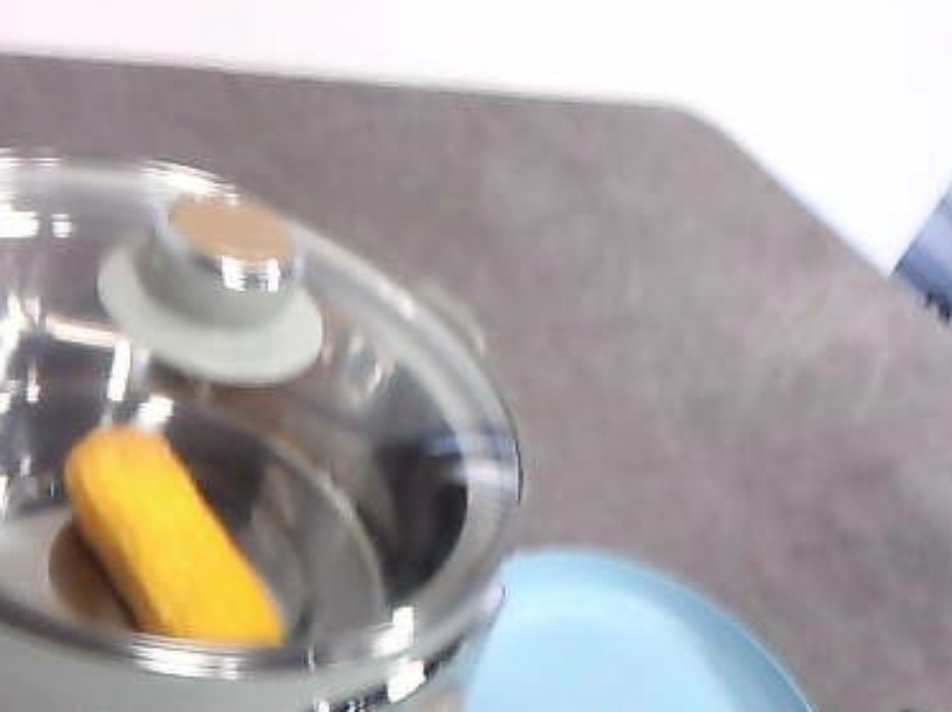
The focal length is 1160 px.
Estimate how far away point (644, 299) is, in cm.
85.4
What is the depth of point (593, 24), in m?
1.074
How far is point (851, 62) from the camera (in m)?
1.342
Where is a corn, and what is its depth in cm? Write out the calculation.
Position in the image: (177, 539)
Endpoints: (114, 586), (218, 516)
Apparent size = sqrt((218 - 114)^2 + (586 - 516)^2) = 125 px
Actual size ≈ 4.3 cm
Depth = focal length * actual size / apparent size = 1160 * 4.3 / 125 = 39.9 cm
